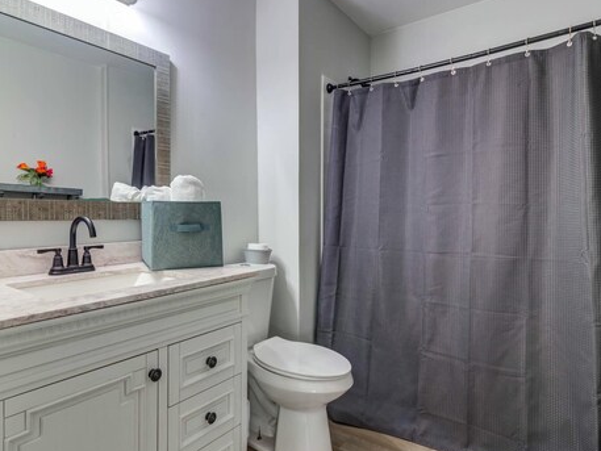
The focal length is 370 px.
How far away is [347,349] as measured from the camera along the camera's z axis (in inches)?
83.0

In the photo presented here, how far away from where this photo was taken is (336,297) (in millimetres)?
2127

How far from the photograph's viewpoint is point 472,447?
1792 mm

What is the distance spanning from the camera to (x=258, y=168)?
6.94 feet

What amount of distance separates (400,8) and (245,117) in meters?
1.20

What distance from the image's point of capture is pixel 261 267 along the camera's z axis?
5.89 feet

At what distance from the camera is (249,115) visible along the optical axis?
2.07 meters

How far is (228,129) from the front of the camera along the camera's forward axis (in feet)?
6.36

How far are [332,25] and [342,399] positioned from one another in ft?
7.12

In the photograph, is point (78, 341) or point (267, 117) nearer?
point (78, 341)

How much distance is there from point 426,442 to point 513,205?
1.20 metres

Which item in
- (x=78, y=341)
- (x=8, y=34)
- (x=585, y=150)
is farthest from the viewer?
(x=585, y=150)

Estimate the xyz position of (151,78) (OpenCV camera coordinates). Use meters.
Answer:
(-0.65, -0.64, 1.57)

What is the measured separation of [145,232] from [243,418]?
0.80 meters

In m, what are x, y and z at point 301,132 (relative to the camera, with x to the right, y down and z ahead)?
(0.00, -0.50, 2.00)

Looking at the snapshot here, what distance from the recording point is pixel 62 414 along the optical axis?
2.77 ft

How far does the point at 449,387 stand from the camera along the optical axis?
6.11 ft

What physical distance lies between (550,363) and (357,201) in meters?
1.12

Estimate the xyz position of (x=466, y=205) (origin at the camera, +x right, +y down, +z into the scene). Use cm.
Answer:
(78, -9, 182)

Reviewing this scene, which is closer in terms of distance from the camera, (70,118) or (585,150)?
(70,118)

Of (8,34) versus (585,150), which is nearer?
(8,34)

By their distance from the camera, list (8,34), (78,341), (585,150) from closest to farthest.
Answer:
(78,341), (8,34), (585,150)

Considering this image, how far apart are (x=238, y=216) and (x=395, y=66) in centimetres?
153
